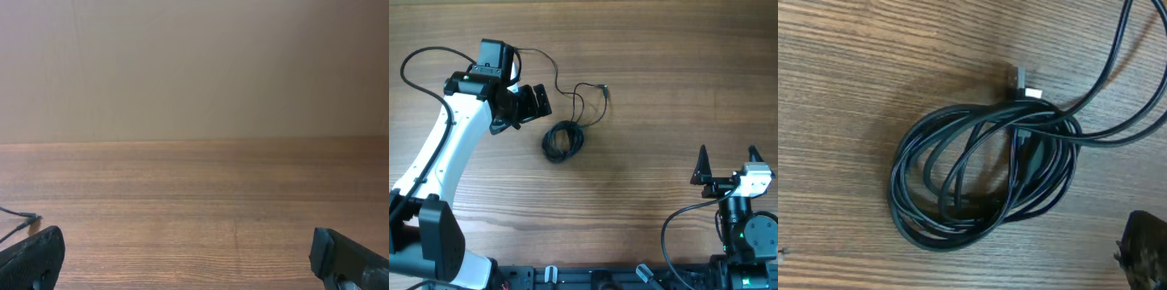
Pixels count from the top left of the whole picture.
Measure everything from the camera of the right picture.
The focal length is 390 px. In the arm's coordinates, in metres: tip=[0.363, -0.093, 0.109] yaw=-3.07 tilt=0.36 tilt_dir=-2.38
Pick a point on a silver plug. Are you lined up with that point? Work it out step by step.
Silver plug: at (1024, 87)
Going straight down, the gripper lands at: (875, 101)
Offset right in the picture ≈ 0.087 m
Offset up in the picture ≈ 0.003 m
Picture right, in the arm's axes = (cos(yaw), sin(yaw)) = (cos(-3.07), sin(-3.07)) = (-0.997, -0.072)
Picture up, in the arm's axes = (-sin(yaw), cos(yaw)) = (0.072, -0.997)
Move = offset right × picture right + offset up × picture up = 0.087 × (-0.997, -0.072) + 0.003 × (0.072, -0.997) = (-0.087, -0.009) m
Target = tip + move = (0.363, -0.093) + (-0.087, -0.009) = (0.276, -0.102) m
Distance to move = √((-0.087)² + (-0.009)²) = 0.087 m
Lined up (within 0.02 m)? 0.087 ≥ 0.02, so no
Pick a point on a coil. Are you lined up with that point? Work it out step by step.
Coil: at (984, 170)
Going straight down, the gripper lands at: (875, 101)
Offset right in the picture ≈ 0.065 m
Offset up in the picture ≈ -0.049 m
Picture right, in the arm's axes = (cos(yaw), sin(yaw)) = (cos(-3.07), sin(-3.07)) = (-0.997, -0.072)
Picture up, in the arm's axes = (-sin(yaw), cos(yaw)) = (0.072, -0.997)
Move = offset right × picture right + offset up × picture up = 0.065 × (-0.997, -0.072) + (-0.049) × (0.072, -0.997) = (-0.068, 0.044) m
Target = tip + move = (0.363, -0.093) + (-0.068, 0.044) = (0.295, -0.049) m
Distance to move = √((-0.068)² + 0.044²) = 0.081 m
Lined up (within 0.02 m)? 0.081 ≥ 0.02, so no
